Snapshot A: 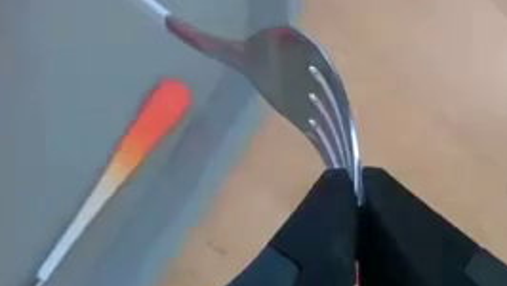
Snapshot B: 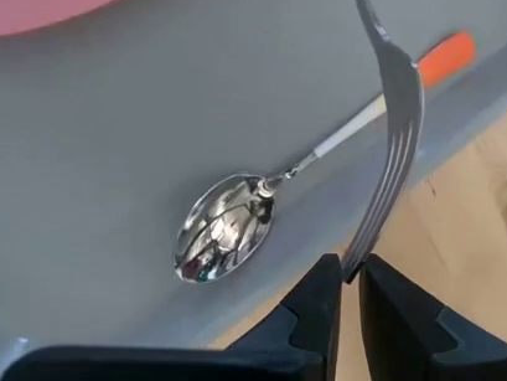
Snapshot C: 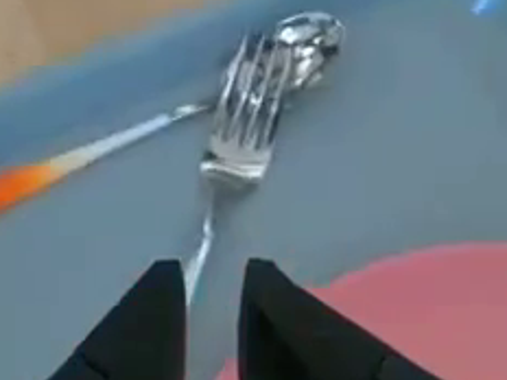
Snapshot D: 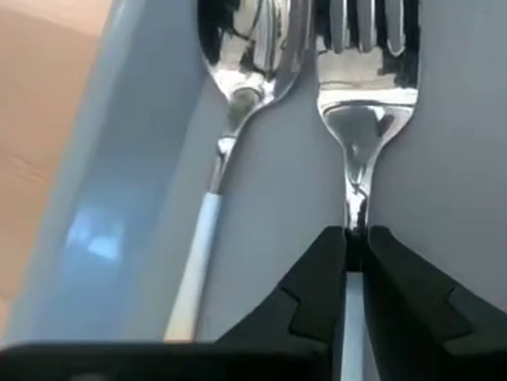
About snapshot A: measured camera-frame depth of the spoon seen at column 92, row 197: 0.261 m
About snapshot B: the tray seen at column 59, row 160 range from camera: 0.162 m
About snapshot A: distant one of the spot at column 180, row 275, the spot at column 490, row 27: the spot at column 490, row 27
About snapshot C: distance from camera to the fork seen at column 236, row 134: 0.293 m
